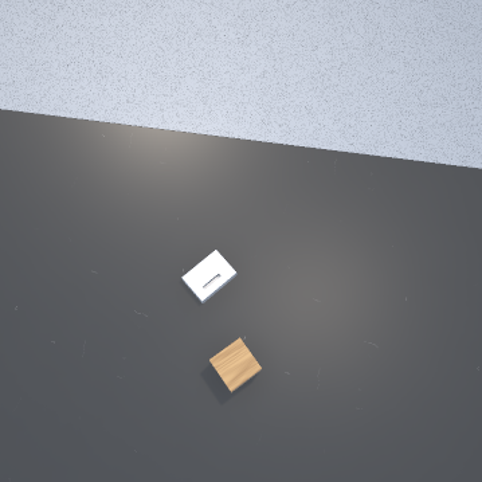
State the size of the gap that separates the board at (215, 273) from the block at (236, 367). 8.1cm
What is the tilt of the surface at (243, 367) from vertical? 90 degrees
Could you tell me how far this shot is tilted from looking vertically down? 18 degrees
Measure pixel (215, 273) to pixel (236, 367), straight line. 15.2cm
